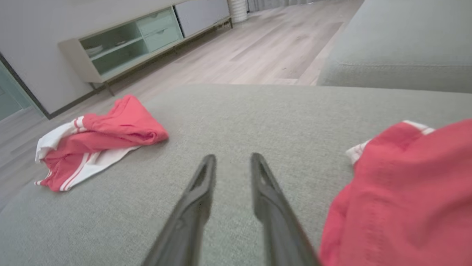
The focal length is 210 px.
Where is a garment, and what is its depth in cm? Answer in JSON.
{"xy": [88, 143], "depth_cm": 31.9}
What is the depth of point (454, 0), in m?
0.559
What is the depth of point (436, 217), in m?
0.094
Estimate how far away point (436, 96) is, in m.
0.262
